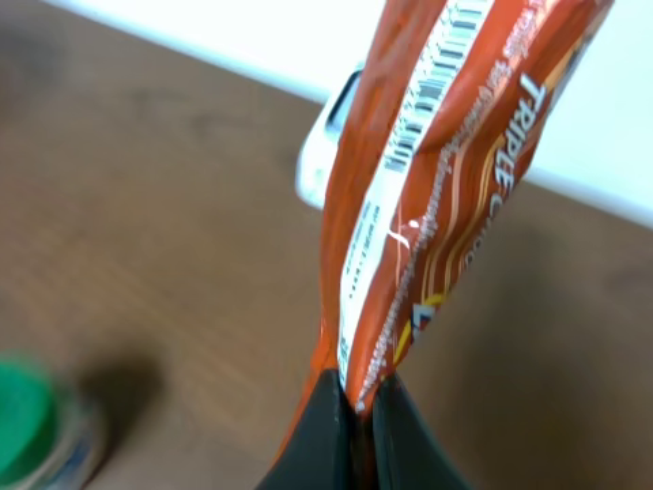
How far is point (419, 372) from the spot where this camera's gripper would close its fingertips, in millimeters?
253

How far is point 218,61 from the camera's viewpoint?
544 millimetres

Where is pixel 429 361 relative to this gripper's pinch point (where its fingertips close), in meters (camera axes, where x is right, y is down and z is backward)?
(0.074, 0.055, -0.241)

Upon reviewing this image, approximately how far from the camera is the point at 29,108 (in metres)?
0.488

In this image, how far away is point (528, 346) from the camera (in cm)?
34.5

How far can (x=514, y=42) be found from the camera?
0.212 ft

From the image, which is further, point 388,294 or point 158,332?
point 158,332

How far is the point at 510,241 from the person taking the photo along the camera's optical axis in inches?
15.90

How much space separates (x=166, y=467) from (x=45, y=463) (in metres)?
0.073

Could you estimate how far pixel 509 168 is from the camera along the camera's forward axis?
0.074 metres

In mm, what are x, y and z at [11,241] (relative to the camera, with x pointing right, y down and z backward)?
(-266, -3, -386)

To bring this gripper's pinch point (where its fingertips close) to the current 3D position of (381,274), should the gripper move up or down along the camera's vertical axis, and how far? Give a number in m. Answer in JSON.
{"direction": "up", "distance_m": 0.029}

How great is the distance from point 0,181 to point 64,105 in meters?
0.116

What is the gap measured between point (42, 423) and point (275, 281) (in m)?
0.184

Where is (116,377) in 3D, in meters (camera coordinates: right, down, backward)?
(-0.149, 0.095, -0.322)

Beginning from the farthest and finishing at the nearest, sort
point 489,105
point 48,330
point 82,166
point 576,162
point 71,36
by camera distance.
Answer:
point 71,36
point 82,166
point 576,162
point 48,330
point 489,105

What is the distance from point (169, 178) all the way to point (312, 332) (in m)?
0.213

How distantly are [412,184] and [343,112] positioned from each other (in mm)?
330

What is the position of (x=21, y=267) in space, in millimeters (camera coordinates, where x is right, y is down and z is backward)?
(-249, 18, -372)

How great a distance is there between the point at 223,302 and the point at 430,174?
0.310 m

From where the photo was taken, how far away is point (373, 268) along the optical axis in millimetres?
77

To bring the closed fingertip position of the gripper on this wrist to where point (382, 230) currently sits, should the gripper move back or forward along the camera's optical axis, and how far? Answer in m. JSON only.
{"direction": "back", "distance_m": 0.019}

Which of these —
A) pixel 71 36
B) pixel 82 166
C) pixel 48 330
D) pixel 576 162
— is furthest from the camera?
pixel 71 36

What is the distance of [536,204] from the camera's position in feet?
1.417

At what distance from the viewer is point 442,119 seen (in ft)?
0.224

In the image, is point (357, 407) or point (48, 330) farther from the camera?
point (48, 330)

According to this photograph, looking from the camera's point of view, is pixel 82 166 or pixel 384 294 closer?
pixel 384 294
